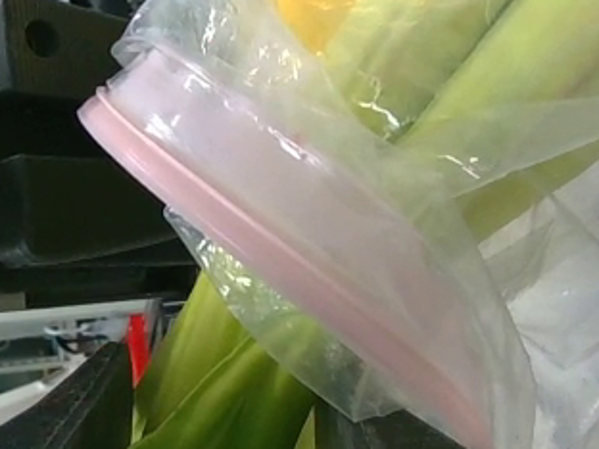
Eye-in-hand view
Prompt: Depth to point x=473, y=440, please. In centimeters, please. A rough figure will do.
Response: It's 11 centimeters away.

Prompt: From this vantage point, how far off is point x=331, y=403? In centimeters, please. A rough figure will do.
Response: Around 11 centimeters.

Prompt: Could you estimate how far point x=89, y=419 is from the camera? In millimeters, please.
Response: It's about 101 millimeters away.

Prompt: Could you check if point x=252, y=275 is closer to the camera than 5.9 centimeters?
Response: No

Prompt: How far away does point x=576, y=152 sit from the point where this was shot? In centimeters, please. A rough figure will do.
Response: Roughly 13 centimeters from the viewpoint.

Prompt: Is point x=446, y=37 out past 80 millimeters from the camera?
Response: Yes

